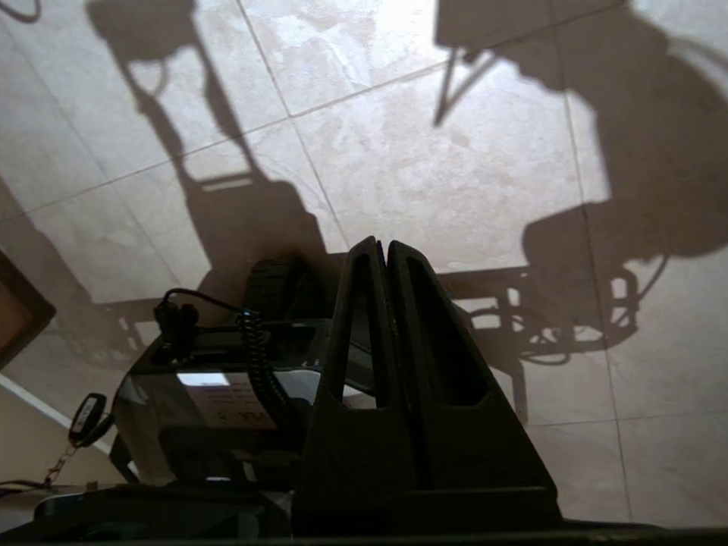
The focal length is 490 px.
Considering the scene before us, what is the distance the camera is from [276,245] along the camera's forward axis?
2.350 ft

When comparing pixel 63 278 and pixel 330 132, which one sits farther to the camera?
pixel 63 278

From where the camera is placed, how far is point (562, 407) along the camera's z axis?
808 millimetres

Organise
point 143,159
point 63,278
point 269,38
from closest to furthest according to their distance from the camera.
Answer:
1. point 269,38
2. point 143,159
3. point 63,278

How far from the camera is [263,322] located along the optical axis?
0.598 meters

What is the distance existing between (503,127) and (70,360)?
0.941 meters

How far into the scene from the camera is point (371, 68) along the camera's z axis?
547 millimetres

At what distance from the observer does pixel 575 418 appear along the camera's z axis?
81.9 centimetres

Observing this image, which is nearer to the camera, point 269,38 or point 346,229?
point 269,38

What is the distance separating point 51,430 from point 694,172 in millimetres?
1326

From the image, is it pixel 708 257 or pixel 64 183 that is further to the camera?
pixel 64 183

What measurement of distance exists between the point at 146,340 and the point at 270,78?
564 mm

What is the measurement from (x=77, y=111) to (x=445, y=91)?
0.486 m

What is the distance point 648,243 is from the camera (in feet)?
2.006

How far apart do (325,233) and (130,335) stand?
46.8 centimetres

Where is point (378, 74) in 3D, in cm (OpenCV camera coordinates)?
(1.6, -22.2, 55.0)

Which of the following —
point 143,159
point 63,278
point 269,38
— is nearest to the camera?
point 269,38

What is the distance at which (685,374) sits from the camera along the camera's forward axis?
725mm

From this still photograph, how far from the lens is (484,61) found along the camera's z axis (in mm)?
521

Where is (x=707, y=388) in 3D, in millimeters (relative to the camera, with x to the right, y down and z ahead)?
(509, 172, 733)

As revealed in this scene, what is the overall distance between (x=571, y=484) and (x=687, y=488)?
192mm

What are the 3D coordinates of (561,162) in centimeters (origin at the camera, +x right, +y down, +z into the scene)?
(22.7, -12.7, 57.1)

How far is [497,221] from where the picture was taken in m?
0.631
